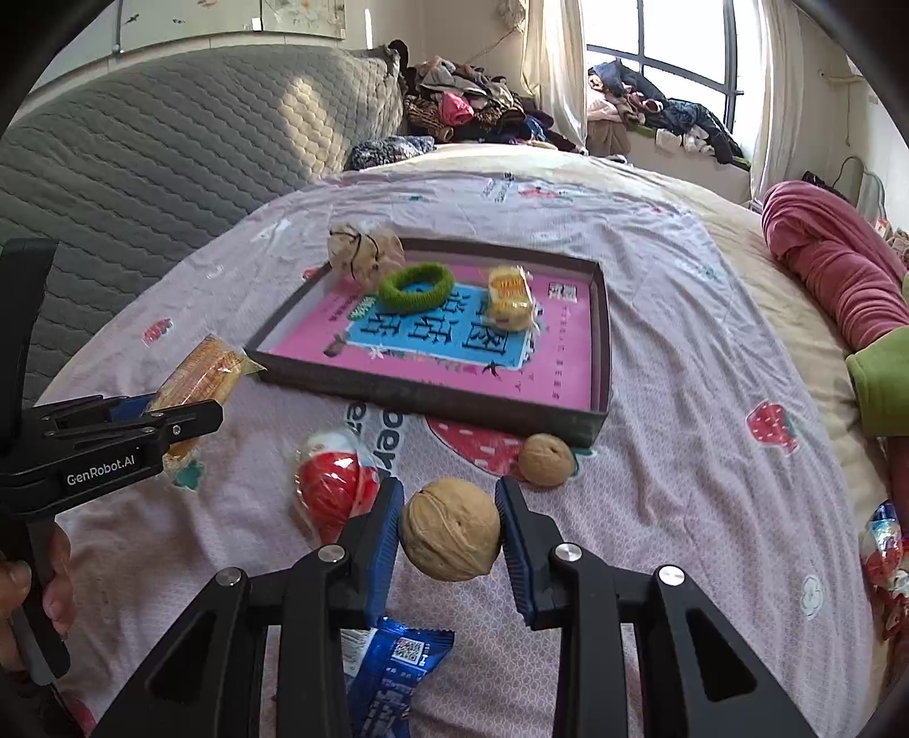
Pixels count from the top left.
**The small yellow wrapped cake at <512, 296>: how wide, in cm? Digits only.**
4.1

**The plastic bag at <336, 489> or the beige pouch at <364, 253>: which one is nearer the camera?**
plastic bag

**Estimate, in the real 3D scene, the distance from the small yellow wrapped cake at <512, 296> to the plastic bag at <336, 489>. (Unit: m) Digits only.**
0.227

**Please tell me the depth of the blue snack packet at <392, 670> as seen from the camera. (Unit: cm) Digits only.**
11.4

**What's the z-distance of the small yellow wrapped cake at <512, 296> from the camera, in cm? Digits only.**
30.4

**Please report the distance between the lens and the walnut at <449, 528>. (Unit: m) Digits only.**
0.098

